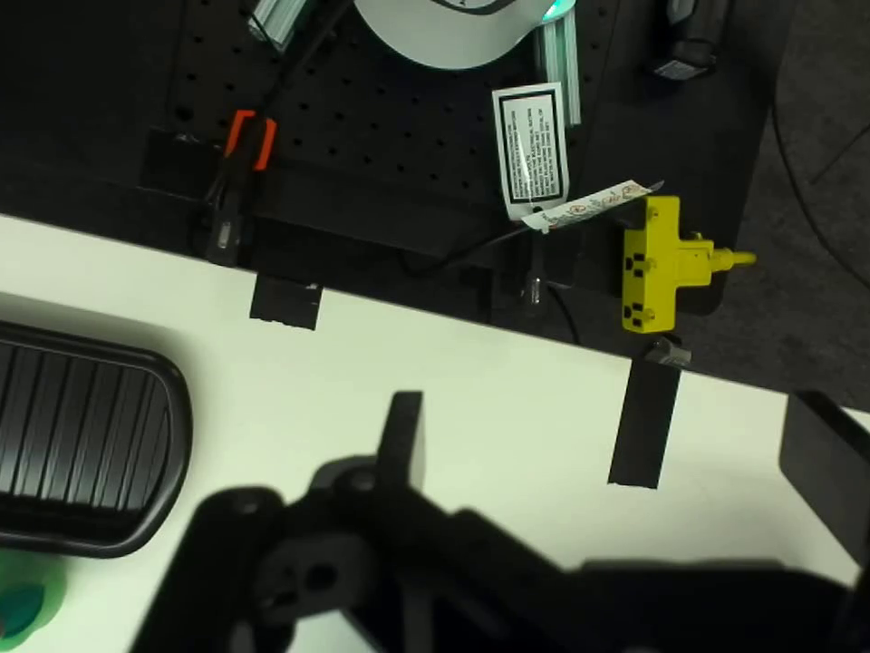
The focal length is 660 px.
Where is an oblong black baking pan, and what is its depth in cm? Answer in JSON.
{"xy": [40, 415], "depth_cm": 47.7}
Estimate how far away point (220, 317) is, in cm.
50.3
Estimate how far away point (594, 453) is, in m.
0.585
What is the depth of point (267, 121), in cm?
47.8
